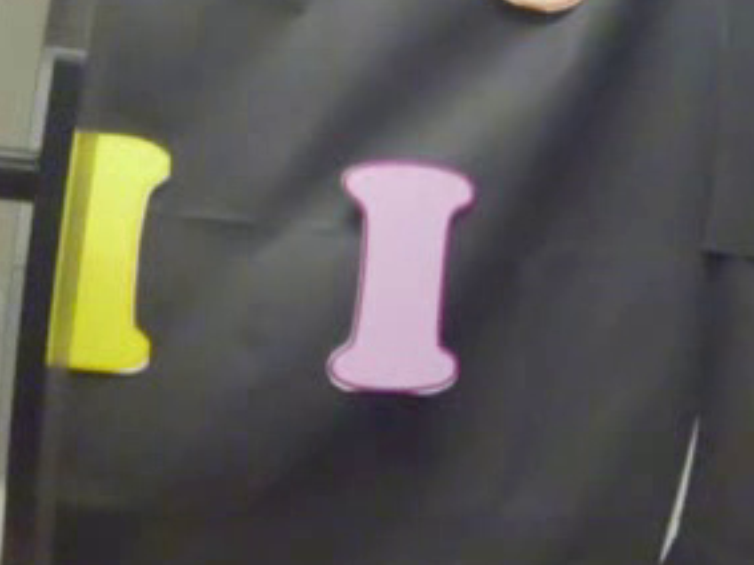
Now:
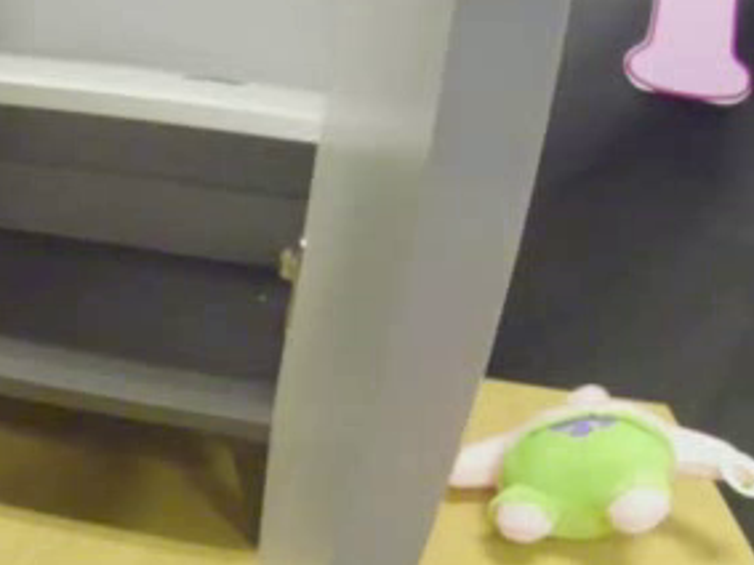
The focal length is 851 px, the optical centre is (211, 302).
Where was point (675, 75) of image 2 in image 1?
[378, 371]
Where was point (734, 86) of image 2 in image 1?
[439, 375]
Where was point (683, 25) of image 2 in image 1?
[386, 319]
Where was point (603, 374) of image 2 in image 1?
out of view
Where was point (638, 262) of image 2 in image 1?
[346, 544]
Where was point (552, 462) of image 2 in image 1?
out of view
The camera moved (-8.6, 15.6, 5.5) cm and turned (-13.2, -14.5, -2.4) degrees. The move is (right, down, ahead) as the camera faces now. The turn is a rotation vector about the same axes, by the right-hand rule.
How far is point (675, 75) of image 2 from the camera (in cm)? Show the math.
In image 1: (378, 371)
Lens distortion: too large to triangulate
Depth by eye ~ 75.1 cm
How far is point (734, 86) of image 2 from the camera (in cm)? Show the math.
In image 1: (439, 375)
Lens distortion: too large to triangulate
Depth by eye ~ 74.1 cm
